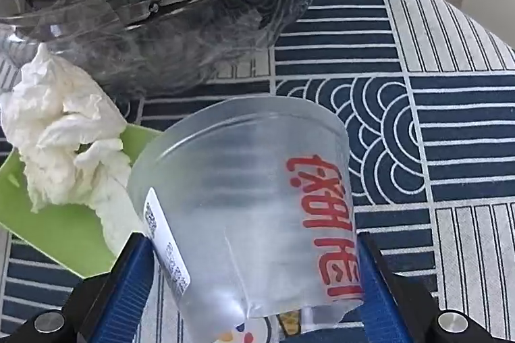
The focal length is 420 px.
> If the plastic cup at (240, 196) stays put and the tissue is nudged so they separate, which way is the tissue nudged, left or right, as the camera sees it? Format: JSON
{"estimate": "left"}
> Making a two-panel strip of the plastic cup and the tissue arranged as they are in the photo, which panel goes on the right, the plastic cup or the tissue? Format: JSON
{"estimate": "the plastic cup"}
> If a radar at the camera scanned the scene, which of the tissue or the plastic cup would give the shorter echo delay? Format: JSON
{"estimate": "the plastic cup"}
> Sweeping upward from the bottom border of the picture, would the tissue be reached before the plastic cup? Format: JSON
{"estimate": "no"}
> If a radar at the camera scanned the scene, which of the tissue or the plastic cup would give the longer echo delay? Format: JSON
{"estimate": "the tissue"}
